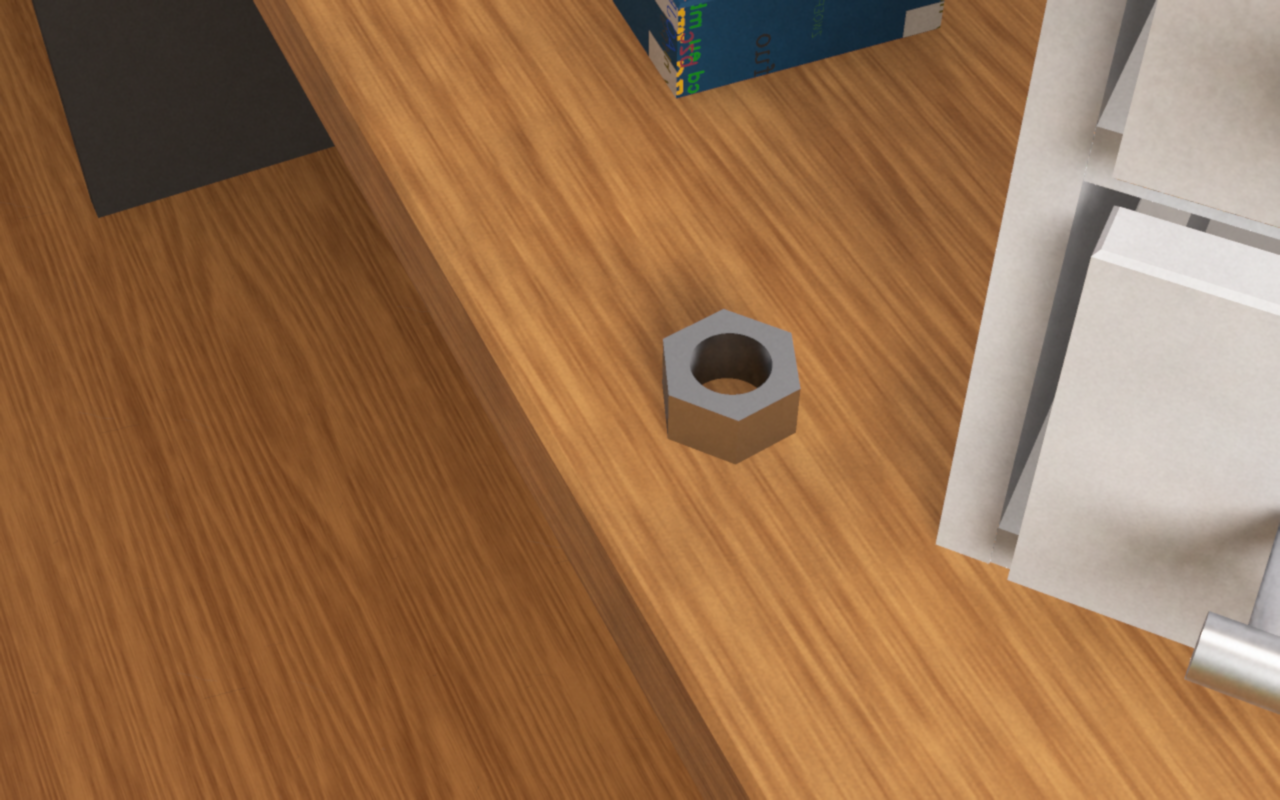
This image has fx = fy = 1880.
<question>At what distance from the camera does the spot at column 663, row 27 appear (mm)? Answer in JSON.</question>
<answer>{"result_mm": 434}</answer>
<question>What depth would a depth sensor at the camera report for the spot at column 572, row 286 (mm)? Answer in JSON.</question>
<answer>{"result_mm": 402}</answer>
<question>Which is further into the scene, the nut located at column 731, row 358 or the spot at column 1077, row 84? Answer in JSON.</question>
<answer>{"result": "nut located at column 731, row 358"}</answer>
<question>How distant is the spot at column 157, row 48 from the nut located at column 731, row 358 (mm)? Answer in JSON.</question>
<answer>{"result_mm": 945}</answer>
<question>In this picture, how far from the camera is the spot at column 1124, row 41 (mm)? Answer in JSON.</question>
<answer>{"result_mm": 270}</answer>
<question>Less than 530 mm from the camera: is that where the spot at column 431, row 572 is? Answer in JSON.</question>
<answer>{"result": false}</answer>
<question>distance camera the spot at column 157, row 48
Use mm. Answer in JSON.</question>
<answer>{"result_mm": 1235}</answer>
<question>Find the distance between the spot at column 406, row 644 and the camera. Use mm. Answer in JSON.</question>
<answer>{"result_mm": 1081}</answer>
